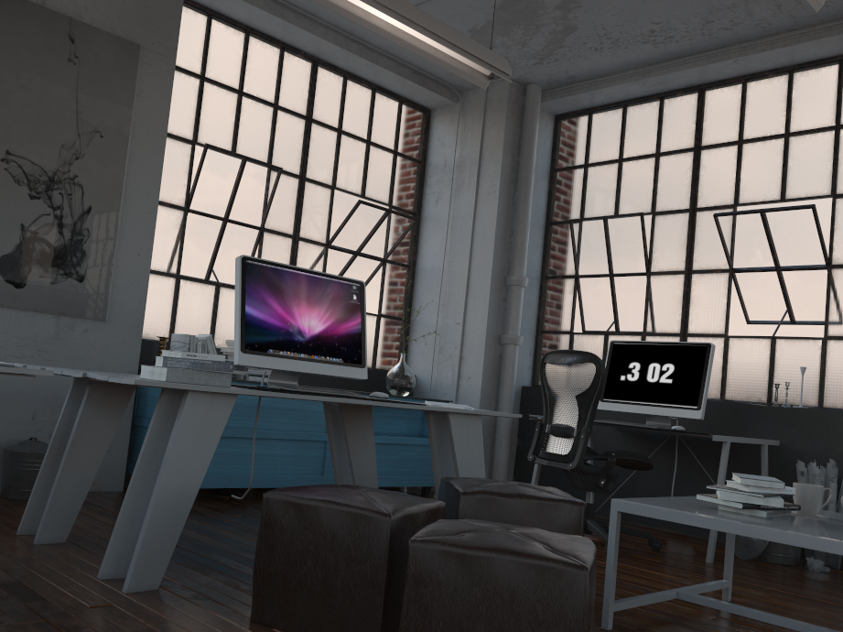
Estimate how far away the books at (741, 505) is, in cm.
285.9
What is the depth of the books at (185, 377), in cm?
302.3
